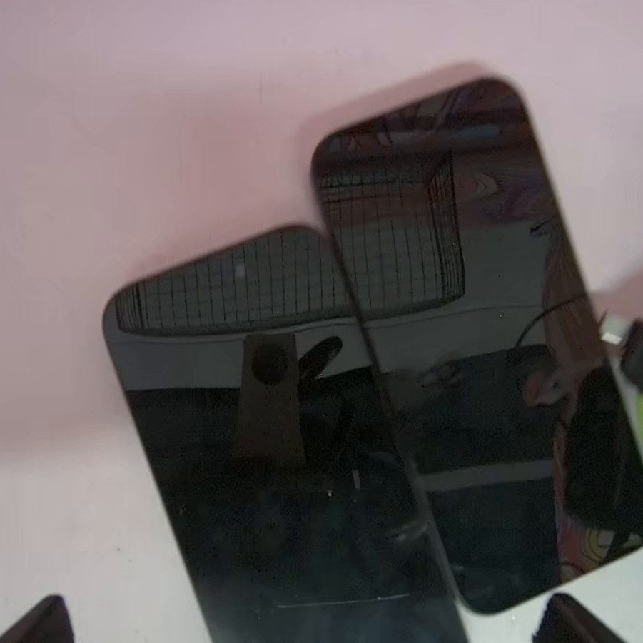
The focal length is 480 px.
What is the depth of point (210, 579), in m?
0.14
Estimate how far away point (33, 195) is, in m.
0.14
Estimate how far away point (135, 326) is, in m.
0.14
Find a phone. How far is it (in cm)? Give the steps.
Location: (302, 530)
Edge pixels: (179, 547), (406, 467)
Apparent size = √((406 − 179)² + (547 − 467)²) = 241 px
Actual size ≈ 7.1 cm
Distance from the camera = focal length × actual size / apparent size = 480 × 7.1 / 241 = 14.1 cm
